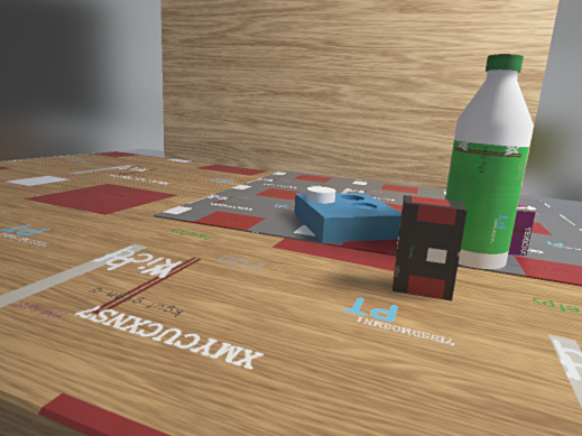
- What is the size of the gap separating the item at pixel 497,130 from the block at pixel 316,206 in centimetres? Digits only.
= 3.9
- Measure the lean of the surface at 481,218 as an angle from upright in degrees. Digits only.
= 0
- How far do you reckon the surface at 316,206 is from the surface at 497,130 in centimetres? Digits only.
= 20.0
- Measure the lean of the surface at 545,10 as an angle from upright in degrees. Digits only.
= 0
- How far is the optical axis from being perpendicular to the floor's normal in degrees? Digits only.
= 16
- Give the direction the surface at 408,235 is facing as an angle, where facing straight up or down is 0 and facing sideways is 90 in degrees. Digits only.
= 90
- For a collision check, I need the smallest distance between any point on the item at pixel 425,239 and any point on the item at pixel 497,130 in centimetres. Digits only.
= 5.4
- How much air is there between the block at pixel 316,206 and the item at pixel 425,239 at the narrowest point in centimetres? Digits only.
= 8.9
